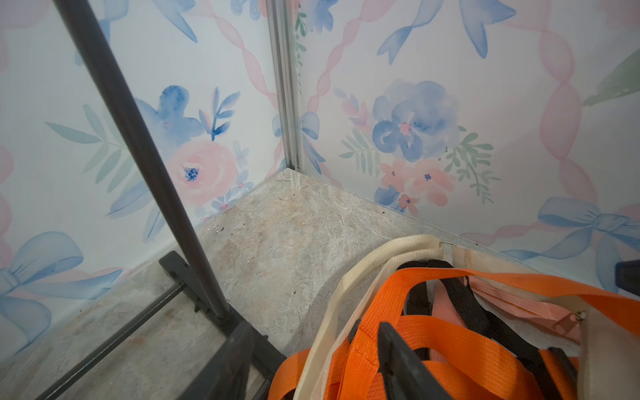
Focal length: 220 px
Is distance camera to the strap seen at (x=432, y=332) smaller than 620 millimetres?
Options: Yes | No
Yes
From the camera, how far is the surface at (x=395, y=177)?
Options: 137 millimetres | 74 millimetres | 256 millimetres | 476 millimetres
476 millimetres
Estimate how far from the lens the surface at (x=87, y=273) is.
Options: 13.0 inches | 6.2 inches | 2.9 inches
13.0 inches
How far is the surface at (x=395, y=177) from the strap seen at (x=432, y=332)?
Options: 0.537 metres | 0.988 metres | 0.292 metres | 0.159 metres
0.292 metres
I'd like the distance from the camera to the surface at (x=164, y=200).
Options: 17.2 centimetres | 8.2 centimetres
17.2 centimetres
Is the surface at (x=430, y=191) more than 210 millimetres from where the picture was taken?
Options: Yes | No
Yes
